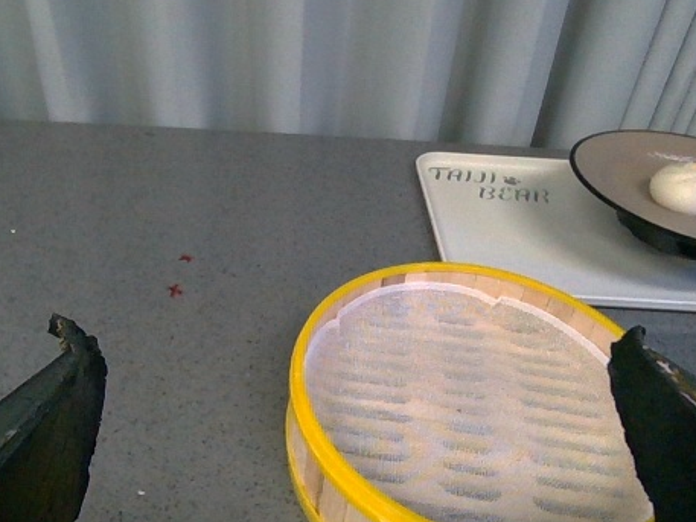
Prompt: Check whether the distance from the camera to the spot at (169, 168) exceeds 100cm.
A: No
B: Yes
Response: A

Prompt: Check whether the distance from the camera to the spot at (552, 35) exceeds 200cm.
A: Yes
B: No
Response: B

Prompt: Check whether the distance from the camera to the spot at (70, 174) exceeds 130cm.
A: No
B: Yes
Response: A

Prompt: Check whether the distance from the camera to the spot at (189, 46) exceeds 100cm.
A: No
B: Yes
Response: A

